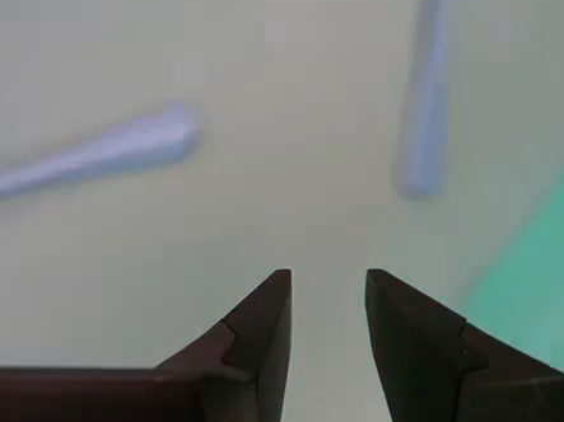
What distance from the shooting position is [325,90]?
0.183 meters

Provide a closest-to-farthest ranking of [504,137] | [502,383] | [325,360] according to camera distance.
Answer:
[502,383], [325,360], [504,137]

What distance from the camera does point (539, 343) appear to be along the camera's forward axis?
217 millimetres

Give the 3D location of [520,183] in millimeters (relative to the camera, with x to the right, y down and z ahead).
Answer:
(128, -15, 218)

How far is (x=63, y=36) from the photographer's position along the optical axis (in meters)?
0.151

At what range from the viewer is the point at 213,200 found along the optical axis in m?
0.166

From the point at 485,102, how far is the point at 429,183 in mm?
57

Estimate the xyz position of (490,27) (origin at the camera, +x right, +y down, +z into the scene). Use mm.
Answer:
(111, -98, 216)

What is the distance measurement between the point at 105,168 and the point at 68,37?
0.162 ft

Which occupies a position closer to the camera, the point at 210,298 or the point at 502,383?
the point at 502,383

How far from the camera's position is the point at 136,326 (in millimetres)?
155

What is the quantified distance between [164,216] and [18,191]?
5.0cm

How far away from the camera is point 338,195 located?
183mm

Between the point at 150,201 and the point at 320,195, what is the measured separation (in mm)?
70

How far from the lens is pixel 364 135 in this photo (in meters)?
0.189

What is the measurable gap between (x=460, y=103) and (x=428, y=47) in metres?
0.032

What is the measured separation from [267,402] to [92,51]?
5.62 inches

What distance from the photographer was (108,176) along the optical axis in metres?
0.153

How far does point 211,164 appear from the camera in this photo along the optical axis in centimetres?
16.6

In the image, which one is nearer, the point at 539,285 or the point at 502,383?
the point at 502,383

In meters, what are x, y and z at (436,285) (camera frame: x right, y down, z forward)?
(0.075, 0.036, 0.198)

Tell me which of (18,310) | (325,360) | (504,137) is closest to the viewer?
(18,310)

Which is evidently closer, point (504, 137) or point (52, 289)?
point (52, 289)
